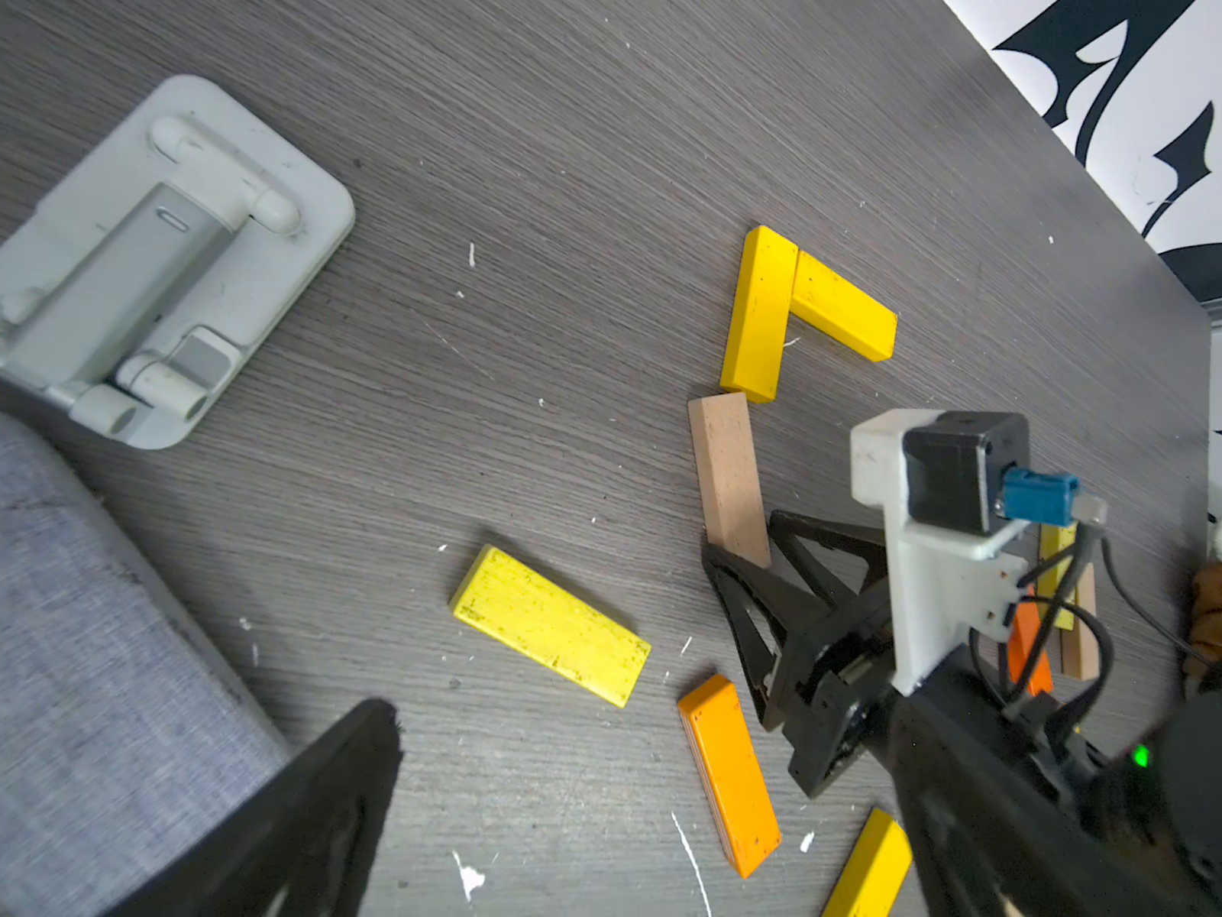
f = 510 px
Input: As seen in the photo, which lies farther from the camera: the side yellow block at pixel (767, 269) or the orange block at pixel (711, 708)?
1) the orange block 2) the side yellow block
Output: 2) the side yellow block
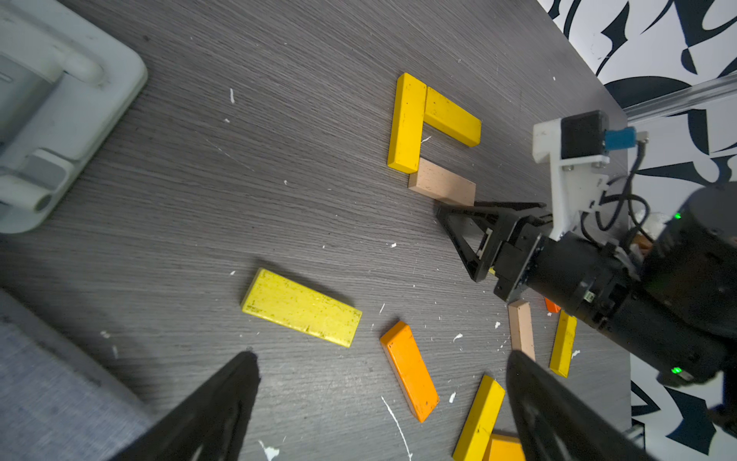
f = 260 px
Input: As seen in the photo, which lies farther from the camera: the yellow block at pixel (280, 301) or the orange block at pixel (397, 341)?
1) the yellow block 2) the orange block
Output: 2) the orange block
